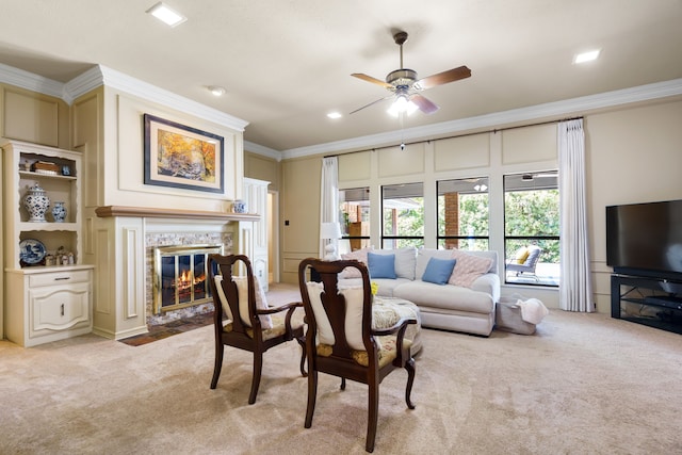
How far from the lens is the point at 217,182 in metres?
5.12

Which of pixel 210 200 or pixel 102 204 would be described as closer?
pixel 102 204

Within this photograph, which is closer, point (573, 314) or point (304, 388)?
point (304, 388)

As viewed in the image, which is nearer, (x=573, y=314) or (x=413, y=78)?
(x=413, y=78)

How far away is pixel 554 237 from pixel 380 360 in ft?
14.3

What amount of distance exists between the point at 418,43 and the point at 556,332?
11.3 feet

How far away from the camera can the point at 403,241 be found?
6.31 meters

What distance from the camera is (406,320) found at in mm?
2000

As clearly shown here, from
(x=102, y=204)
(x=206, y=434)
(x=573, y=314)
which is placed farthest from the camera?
(x=573, y=314)

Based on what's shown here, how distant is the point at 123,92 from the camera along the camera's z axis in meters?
3.95

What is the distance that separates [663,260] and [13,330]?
7.22 metres

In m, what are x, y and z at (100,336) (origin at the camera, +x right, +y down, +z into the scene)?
(-2.68, 1.21, 3.76)

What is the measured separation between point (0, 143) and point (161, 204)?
1650 millimetres

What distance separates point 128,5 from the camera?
274cm

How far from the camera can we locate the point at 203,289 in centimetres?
482

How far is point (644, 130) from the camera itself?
4.44m

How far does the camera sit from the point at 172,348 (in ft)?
11.0

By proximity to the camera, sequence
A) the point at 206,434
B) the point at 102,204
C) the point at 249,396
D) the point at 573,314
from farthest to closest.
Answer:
the point at 573,314
the point at 102,204
the point at 249,396
the point at 206,434

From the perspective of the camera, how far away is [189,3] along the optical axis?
2.73m

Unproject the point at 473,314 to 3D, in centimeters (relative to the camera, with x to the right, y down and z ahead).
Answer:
(144, 95, 367)

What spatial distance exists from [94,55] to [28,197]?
1671 mm

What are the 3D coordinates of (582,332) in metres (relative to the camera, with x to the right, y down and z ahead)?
(2.67, 1.17, 3.74)

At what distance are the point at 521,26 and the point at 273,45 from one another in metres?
2.32
